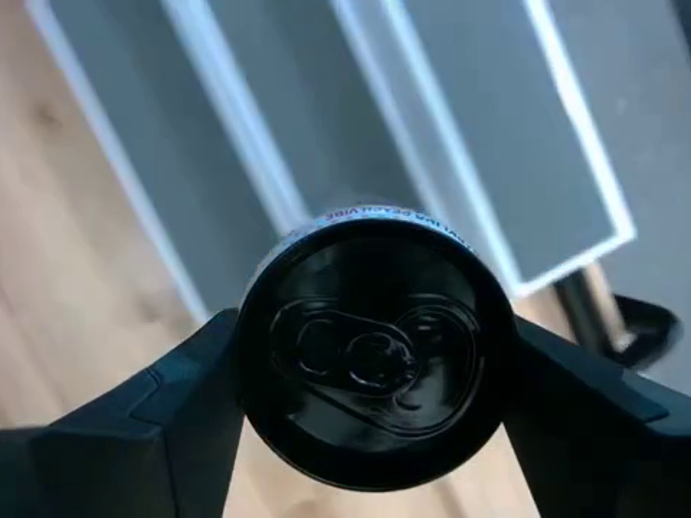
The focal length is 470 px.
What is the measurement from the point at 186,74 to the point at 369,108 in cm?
11.4

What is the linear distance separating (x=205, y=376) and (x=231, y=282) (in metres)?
0.222

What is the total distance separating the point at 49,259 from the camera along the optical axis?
0.309 meters

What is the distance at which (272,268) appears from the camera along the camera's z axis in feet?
0.296

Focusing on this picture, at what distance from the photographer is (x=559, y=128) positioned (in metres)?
0.238

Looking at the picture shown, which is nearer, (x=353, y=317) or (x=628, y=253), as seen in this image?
(x=353, y=317)

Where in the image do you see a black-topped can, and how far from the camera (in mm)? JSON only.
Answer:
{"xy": [373, 353], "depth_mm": 91}

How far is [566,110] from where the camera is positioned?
238 millimetres

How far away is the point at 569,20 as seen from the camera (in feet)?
4.105

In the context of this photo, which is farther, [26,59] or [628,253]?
[628,253]

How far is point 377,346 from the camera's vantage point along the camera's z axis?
0.091 m

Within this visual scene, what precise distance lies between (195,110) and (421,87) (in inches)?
5.45

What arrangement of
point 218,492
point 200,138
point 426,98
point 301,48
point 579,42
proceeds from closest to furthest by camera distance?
point 218,492, point 426,98, point 301,48, point 200,138, point 579,42

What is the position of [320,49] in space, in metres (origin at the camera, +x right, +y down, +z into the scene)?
(-0.014, -0.113, 0.253)

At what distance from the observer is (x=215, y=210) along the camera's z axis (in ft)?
0.939

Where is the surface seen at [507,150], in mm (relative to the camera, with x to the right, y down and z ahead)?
(80, -54, 234)

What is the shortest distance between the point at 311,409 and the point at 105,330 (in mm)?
276

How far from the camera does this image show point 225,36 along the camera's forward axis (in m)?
0.245
